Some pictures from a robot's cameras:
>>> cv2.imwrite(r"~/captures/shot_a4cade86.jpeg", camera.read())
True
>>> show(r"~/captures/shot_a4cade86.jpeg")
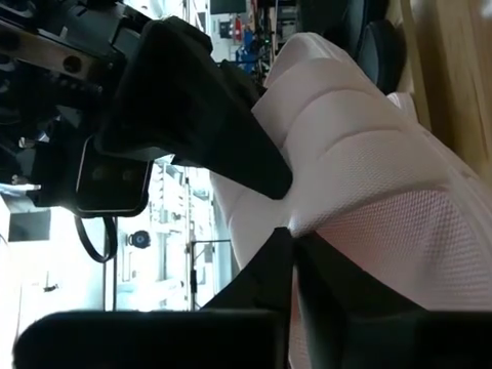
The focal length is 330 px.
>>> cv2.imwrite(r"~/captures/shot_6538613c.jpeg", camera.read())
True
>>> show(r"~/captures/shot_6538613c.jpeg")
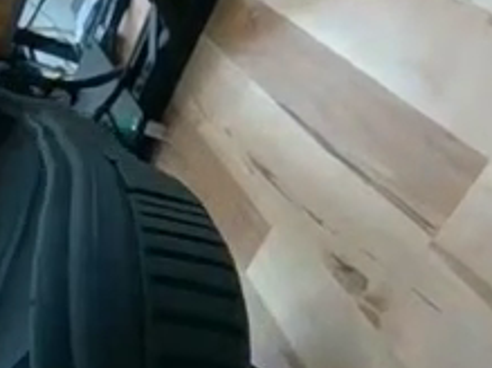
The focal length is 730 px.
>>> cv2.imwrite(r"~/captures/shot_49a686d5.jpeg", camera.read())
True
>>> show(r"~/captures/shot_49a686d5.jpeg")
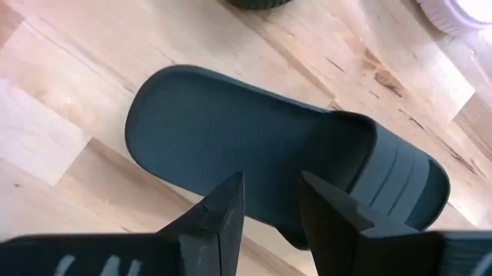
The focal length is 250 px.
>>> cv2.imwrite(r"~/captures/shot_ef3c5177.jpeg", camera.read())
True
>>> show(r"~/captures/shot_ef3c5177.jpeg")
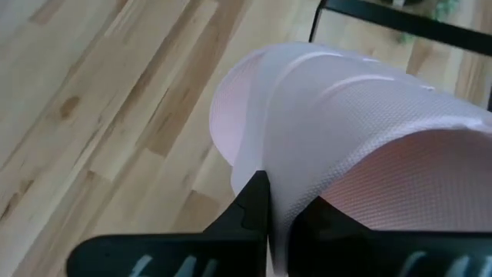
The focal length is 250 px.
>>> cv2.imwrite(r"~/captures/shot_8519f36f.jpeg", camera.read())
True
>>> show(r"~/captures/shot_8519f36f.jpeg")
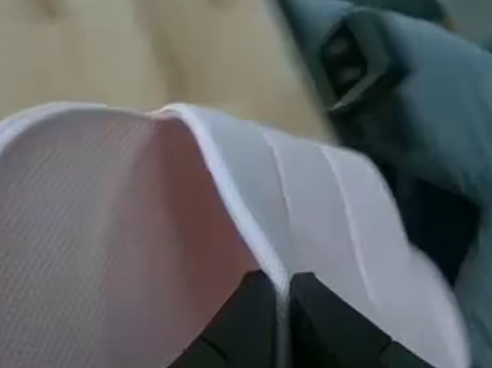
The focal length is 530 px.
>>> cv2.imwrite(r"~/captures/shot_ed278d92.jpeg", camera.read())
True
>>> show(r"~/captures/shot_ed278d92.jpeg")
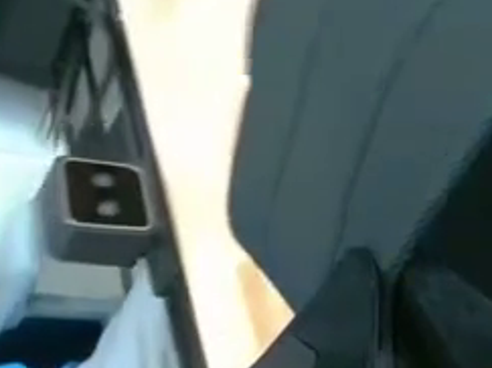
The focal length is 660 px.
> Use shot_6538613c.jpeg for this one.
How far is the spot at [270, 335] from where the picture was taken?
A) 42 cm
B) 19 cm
A) 42 cm
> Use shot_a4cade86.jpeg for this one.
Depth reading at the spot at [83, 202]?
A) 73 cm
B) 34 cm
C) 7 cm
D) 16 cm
D) 16 cm
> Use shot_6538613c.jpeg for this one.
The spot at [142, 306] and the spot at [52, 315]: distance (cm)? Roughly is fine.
1 cm
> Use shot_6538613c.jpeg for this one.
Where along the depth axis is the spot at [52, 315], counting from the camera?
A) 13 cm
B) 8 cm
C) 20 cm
B) 8 cm
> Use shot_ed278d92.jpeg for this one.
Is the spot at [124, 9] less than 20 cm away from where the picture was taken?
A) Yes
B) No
B) No
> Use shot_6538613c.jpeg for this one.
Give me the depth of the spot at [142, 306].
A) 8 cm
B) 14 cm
A) 8 cm
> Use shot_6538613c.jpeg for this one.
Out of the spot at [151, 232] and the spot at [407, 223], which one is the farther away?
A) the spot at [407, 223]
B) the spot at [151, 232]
A) the spot at [407, 223]
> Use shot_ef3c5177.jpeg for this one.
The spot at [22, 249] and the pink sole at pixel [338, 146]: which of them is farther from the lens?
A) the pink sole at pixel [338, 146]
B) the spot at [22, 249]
B) the spot at [22, 249]
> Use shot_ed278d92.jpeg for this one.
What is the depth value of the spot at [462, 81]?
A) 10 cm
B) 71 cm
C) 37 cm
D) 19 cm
A) 10 cm
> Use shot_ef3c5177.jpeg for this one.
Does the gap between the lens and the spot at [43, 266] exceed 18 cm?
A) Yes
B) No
A) Yes
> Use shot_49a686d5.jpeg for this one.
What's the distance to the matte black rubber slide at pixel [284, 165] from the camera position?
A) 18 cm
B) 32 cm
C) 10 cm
A) 18 cm
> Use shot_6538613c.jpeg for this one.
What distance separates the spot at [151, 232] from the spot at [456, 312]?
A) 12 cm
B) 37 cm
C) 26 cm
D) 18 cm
C) 26 cm
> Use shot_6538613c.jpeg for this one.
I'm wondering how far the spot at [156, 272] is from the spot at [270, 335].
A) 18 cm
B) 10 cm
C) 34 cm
C) 34 cm
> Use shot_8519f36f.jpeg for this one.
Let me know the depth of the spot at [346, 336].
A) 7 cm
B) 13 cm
A) 7 cm
